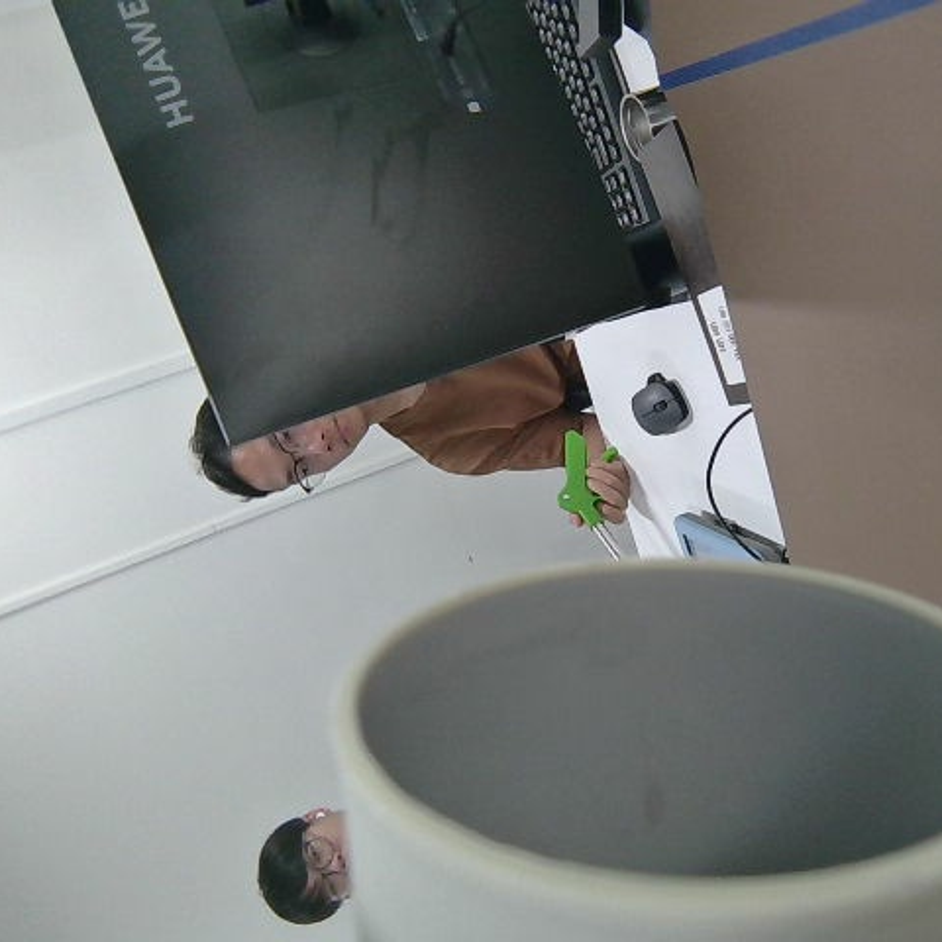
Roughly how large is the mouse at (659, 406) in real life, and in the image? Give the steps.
True size ≈ 6.2 cm
Edges: (646, 385), (673, 430)
Apparent size = √((673 − 646)² + (430 − 385)²) = 52 px
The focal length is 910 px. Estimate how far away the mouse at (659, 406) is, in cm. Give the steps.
Distance from the camera = focal length × true size ÷ apparent size = 910 × 6.2 ÷ 52 = 108.5 cm
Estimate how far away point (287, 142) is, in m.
0.621
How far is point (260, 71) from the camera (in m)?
0.623
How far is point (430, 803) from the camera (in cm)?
13.1
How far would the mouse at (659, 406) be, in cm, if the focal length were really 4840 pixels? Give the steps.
Distance from the camera = focal length × true size ÷ apparent size = 4840 × 6.2 ÷ 52 = 577.1 cm
